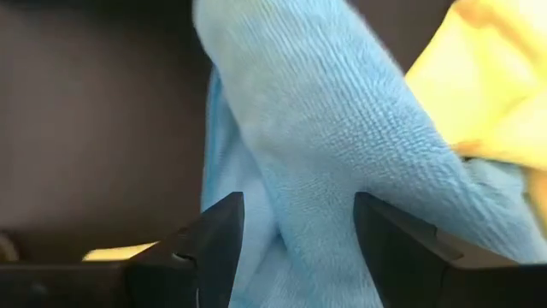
Which way, and how far, should the hand shift sideways to be centered on the turquoise microfiber towel near (321, 133)?
Right by 0.3 in.

For alignment with the yellow cloth near (477, 74), how should the TCP move across and up or down in its own frame?
Right by 4.2 in / up by 1.7 in.

Along the line the hand is pointing, how far ahead of the fingertips does the turquoise microfiber towel near (321, 133) lie?
~0.4 in.

Vertical offset of the turquoise microfiber towel near (321, 133) w.r.t. gripper axis, end-effector frame.
Up by 1.0 in.

From the fingertips, how far forward (along the gripper axis) is the yellow cloth near (477, 74)?
~2.8 in.

